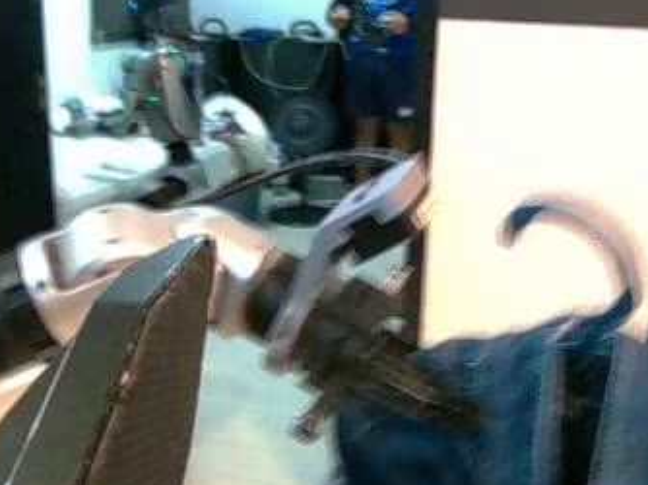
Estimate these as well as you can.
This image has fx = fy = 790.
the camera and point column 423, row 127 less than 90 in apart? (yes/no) Yes.
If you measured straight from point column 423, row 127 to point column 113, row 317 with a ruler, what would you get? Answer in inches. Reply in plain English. Somewhere around 36.5 in.
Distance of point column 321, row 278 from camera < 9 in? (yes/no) No.
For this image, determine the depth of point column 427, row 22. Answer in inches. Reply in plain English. 37.7 in or so.
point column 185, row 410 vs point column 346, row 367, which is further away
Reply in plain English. Point column 346, row 367, it's more distant.
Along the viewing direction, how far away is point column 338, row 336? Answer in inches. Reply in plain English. That's 15.1 in.
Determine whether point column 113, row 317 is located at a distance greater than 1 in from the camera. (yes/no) Yes.
